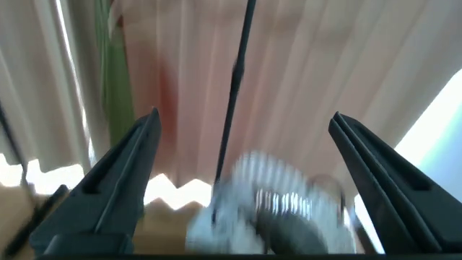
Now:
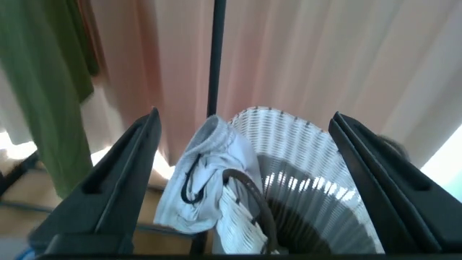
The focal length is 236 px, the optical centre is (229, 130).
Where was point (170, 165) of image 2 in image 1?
[177, 187]
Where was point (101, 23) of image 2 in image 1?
[137, 91]
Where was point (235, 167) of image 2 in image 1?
[242, 203]
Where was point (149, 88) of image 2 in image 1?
[166, 132]
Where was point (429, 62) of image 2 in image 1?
[365, 119]
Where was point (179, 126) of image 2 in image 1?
[186, 159]
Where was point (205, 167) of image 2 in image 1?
[224, 202]
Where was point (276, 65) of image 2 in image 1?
[261, 116]
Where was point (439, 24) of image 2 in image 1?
[368, 97]
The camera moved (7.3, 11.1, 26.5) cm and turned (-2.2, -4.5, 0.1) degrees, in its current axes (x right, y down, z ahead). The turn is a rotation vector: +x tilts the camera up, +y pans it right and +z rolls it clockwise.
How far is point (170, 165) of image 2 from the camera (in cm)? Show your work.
Match in image 1: (177, 187)
Lens distortion: small
Corrected for the turn = (177, 187) rotated by (2.2, 4.5, -0.1) degrees = (197, 177)
Parallax in x = 197 − 170 = 27 px
Pixels from centre = 197 − 229 = -32 px
Depth = (focal length × move right − pixels from centre × move ahead) / parallax = (236 × 7.3 − (-32) × 26.5) / 27 = (1722.8 − (-848)) / 27 = 2570.8 / 27 = 95.2 cm
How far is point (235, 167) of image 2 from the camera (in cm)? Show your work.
Match in image 1: (242, 203)
Lens distortion: small
Corrected for the turn = (242, 203) rotated by (2.2, 4.5, -0.1) degrees = (261, 194)
Parallax in y = 194 − 167 = 27 px
Pixels from centre = 194 − 130 = 64 px
Depth = (focal length × move down − pixels from centre × move ahead) / parallax = (236 × 11.1 − 64 × 26.5) / 27 = (2619.6 − 1696) / 27 = 923.6 / 27 = 34.2 cm
